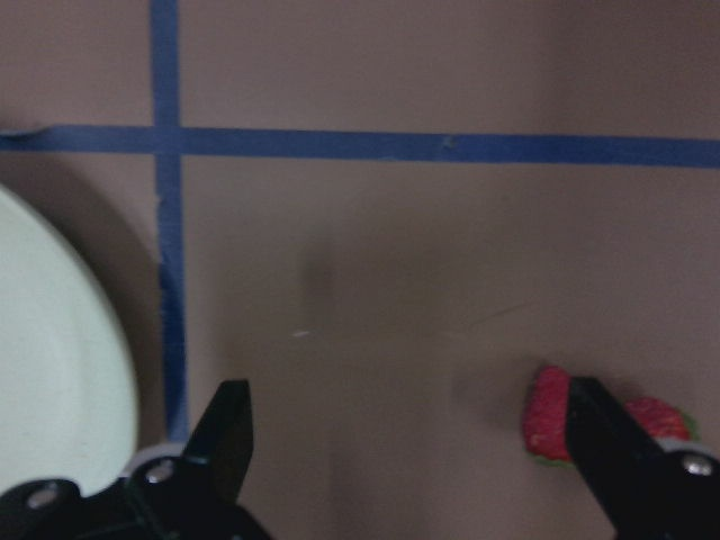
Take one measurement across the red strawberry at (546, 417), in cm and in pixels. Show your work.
Actual size ~ 3.4 cm
Opposite edges: (546, 367), (546, 458)
Size in pixels = 458 - 367 = 91 px
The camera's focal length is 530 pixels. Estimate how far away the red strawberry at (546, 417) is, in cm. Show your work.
Distance = focal length * actual size / size in pixels = 530 * 3.4 / 91 = 19.8 cm
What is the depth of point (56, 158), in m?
0.19
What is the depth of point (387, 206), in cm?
19.1
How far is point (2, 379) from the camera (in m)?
0.21
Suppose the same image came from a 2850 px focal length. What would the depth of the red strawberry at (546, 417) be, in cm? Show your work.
Distance = focal length * actual size / size in pixels = 2850 * 3.4 / 91 = 106.5 cm
